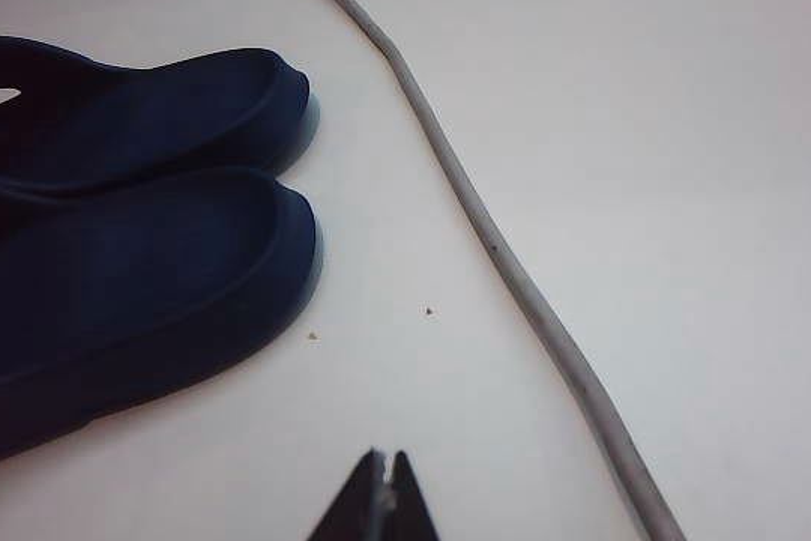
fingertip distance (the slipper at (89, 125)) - 29.2cm
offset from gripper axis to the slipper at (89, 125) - left 16.7cm, down 5.8cm
